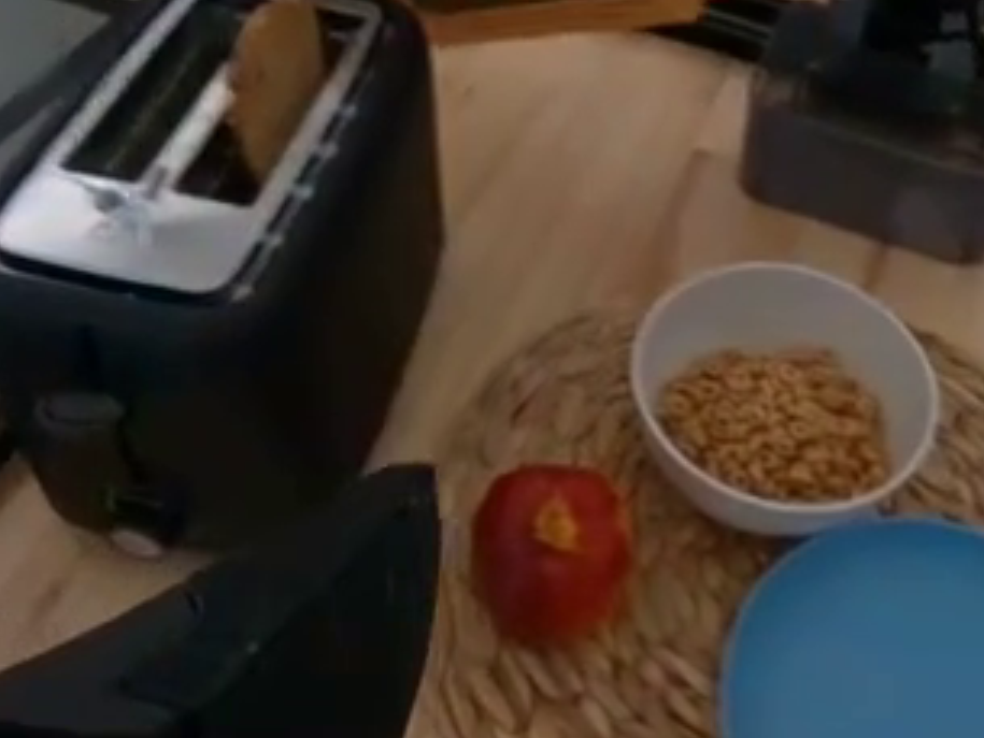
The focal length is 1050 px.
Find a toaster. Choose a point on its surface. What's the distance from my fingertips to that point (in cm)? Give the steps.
Where the fingertips would meet: pixel (749, 518), depth ≈ 11.0 cm
Toaster: pixel (188, 291), depth ≈ 37.8 cm
Ahead = object depth − fingertip depth = 37.8 − 11.0 = 26.8 cm
Right of the fingertips ≈ -17.8 cm
Down from the fingertips ≈ -3.5 cm
Straight-line distance = √(ahead² + right² + down²) = √(26.8² + (-17.8)² + (-3.5)²) = 32.4 cm
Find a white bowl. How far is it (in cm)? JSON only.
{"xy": [743, 307], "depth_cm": 57.6}
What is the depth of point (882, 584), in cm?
52.1
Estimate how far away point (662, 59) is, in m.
0.81
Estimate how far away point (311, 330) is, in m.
0.41
